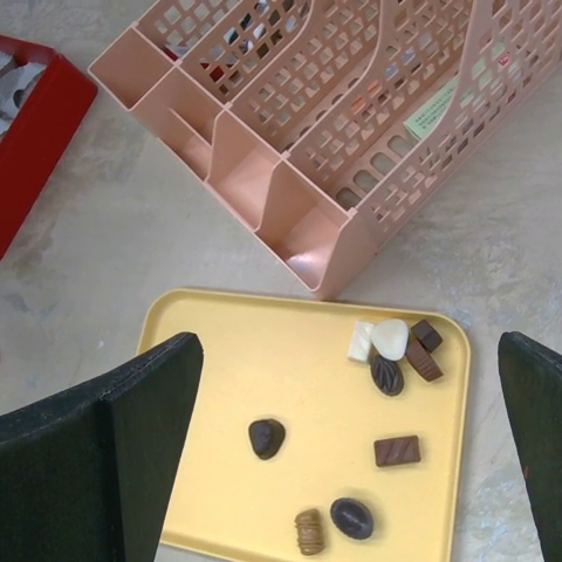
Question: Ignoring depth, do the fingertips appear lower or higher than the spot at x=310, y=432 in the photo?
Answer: higher

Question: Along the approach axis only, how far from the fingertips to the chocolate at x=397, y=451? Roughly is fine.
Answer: 3 in

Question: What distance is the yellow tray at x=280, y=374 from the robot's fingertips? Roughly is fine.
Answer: 12 in

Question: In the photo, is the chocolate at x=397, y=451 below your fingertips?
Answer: yes

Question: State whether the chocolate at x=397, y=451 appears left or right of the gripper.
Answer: right

